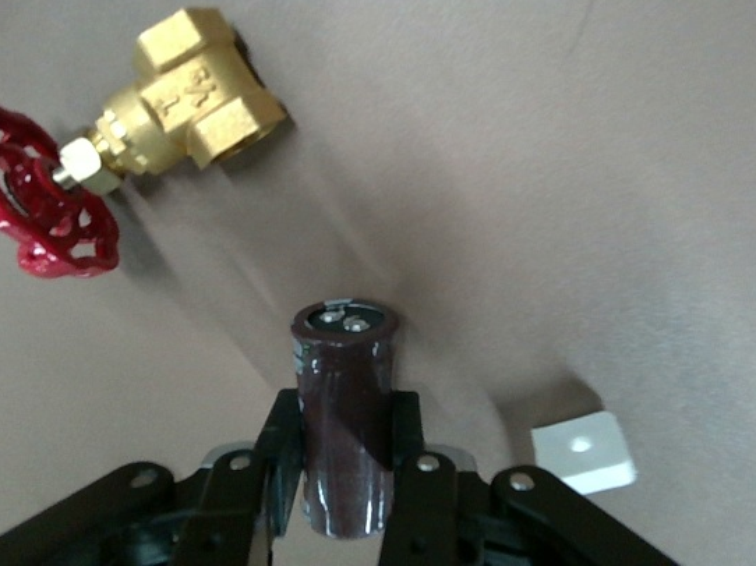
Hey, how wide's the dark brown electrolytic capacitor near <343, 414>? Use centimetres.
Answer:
Something like 2.3 cm.
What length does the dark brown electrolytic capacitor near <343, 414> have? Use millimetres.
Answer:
It's 67 mm long.
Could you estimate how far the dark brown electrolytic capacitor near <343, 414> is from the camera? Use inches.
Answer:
The camera is 5.6 in from the dark brown electrolytic capacitor near <343, 414>.
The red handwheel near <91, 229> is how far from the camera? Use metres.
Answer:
It's about 0.148 m away.
